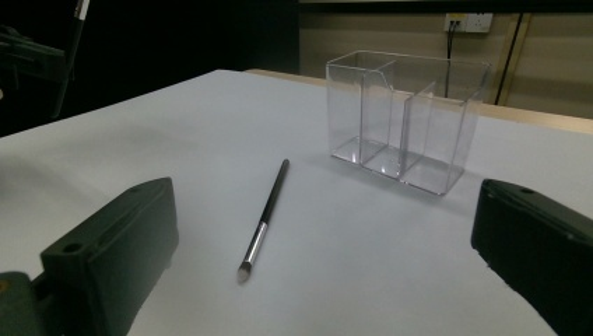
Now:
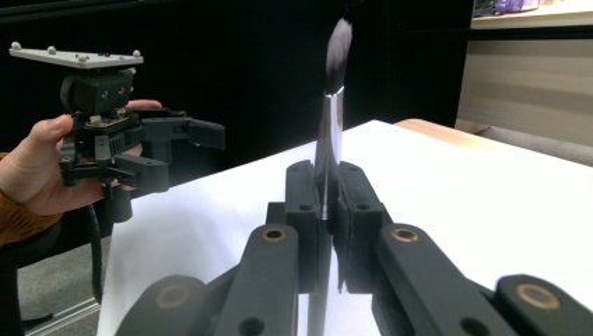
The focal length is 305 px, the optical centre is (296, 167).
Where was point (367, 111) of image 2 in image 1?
hidden
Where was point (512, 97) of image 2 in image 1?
hidden
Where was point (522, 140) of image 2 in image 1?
hidden
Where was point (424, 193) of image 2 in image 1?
[252, 106]
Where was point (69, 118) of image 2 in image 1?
out of view
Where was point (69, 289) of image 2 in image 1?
out of view
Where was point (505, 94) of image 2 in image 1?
hidden
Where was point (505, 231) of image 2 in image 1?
[301, 116]
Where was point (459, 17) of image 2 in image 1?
out of view
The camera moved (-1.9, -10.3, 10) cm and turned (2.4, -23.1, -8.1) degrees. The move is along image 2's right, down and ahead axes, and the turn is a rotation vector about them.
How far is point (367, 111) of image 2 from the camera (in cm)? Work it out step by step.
Same point in image 1: hidden, so can't triangulate
Estimated depth ≈ 116.6 cm
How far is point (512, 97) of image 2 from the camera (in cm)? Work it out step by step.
Same point in image 1: hidden, so can't triangulate
Estimated depth ≈ 137.3 cm
